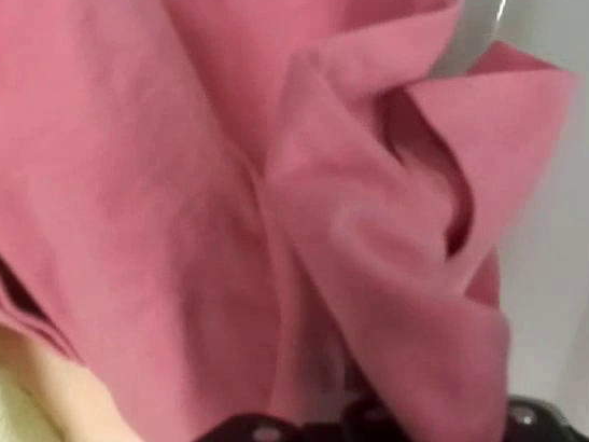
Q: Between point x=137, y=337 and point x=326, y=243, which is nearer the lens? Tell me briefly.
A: point x=326, y=243
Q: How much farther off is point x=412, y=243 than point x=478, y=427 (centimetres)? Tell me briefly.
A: Point x=412, y=243 sits 2.2 centimetres further back.
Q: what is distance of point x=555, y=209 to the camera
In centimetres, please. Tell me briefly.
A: Depth: 25.7 centimetres.
